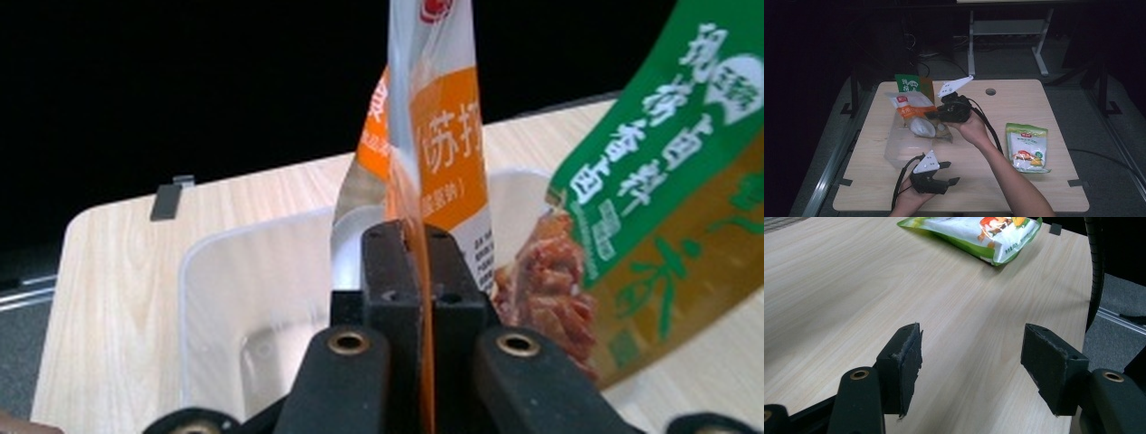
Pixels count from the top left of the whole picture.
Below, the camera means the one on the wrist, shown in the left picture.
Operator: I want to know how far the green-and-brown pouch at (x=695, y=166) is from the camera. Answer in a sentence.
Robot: That's 21.0 centimeters.
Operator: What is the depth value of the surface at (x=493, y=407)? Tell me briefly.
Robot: 6.5 centimeters or so.
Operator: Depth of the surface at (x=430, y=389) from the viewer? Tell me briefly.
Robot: Depth: 7.6 centimeters.
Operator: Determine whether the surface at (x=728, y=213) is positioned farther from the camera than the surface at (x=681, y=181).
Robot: no
